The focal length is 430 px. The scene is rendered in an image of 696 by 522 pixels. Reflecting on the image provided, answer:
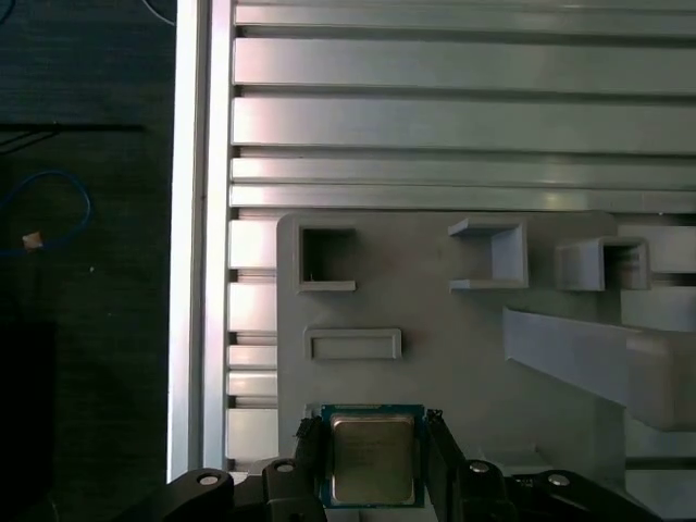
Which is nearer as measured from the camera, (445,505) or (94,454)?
(445,505)

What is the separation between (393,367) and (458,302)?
0.188ft

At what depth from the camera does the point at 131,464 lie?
1103 millimetres

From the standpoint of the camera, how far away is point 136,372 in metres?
1.111

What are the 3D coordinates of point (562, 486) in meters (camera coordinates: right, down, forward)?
(0.052, 0.054, 0.103)

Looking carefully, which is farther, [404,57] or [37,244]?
[37,244]

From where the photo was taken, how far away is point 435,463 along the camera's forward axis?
12.9cm

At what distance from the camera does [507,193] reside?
279mm

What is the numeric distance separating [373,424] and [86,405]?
1218 millimetres

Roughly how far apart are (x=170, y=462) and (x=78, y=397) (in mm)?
1043

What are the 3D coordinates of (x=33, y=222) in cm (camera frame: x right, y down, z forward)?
(-83.8, -11.7, 113.1)

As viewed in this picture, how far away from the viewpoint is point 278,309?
267 mm

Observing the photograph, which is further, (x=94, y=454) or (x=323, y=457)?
(x=94, y=454)

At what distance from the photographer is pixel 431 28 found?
0.282 m

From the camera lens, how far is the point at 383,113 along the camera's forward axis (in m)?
0.279

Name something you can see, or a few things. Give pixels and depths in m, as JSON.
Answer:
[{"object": "grey parts fixture", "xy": [435, 295], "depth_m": 0.269}, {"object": "cpu", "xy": [372, 458], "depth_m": 0.148}]

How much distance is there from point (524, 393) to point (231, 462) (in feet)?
0.627

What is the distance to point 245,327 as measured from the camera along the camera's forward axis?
0.273m
